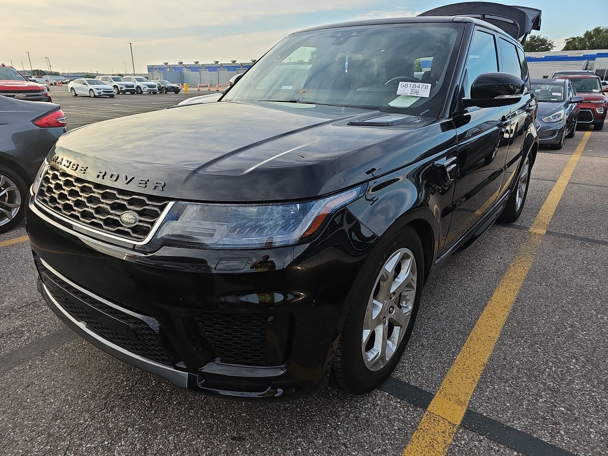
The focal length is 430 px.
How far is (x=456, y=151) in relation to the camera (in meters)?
2.33

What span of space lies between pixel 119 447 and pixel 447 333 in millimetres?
1856

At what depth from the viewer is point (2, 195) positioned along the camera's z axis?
403cm

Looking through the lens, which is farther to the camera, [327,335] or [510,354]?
[510,354]

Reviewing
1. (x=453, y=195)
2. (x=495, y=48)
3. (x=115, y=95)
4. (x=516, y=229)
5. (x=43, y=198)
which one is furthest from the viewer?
(x=115, y=95)

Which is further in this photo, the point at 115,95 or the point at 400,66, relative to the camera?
the point at 115,95

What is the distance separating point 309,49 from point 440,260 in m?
1.78

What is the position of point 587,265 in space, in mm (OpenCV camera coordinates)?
(2387, 315, 3604)

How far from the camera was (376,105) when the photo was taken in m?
2.52

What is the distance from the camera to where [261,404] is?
200 cm

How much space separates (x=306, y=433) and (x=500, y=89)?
2.13 metres

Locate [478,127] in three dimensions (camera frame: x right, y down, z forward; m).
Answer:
(1.08, -0.62, 2.65)

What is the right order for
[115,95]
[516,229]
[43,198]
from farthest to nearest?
[115,95] > [516,229] > [43,198]

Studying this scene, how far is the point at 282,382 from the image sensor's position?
62.0 inches

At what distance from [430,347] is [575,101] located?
402 inches

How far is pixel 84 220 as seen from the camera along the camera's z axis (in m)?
1.68

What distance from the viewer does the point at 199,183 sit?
4.87 ft

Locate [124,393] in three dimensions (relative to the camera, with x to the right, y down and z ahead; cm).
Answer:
(-84, 78, 201)

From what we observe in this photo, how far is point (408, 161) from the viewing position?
190 cm

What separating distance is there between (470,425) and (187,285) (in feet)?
4.51

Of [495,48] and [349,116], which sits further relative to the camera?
[495,48]

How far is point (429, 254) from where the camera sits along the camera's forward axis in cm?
227

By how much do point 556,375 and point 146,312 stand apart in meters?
2.04
